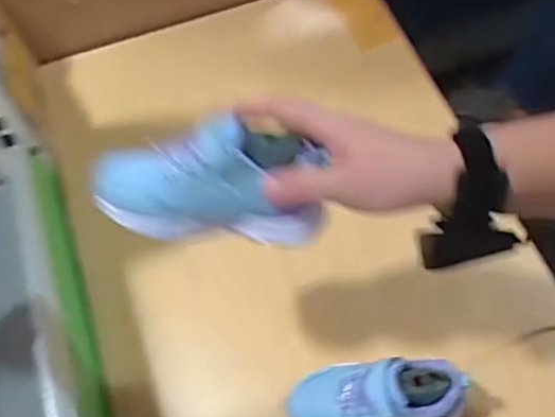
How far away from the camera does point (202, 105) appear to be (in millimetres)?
838

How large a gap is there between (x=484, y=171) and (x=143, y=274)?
15.15 inches

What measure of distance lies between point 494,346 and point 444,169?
26.5cm

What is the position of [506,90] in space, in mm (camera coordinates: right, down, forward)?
(658, -338, 1737)

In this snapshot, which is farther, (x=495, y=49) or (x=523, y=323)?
(x=495, y=49)

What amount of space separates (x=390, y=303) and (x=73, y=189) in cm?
44.3

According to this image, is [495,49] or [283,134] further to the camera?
[495,49]

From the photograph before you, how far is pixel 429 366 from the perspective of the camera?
55.0cm

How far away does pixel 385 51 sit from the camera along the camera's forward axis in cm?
81.9

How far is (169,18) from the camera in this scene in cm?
93.9

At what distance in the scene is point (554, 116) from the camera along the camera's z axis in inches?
16.40

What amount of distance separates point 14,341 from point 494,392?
0.440 metres

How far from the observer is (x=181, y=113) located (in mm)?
836

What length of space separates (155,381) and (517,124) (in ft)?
1.436

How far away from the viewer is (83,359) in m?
0.622

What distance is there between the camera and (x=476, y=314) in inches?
24.44

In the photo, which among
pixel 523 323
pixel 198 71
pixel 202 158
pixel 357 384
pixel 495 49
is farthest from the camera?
pixel 495 49

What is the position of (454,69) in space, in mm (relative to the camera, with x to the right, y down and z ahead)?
(501, -392, 1724)

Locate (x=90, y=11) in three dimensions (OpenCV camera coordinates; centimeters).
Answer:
(-25.7, -27.2, 89.5)

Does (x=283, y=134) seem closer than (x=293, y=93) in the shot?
Yes

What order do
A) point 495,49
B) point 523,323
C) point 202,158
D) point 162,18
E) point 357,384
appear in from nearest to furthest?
point 202,158 < point 357,384 < point 523,323 < point 162,18 < point 495,49

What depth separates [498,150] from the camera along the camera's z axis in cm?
41.4

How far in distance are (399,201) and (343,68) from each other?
0.444 m
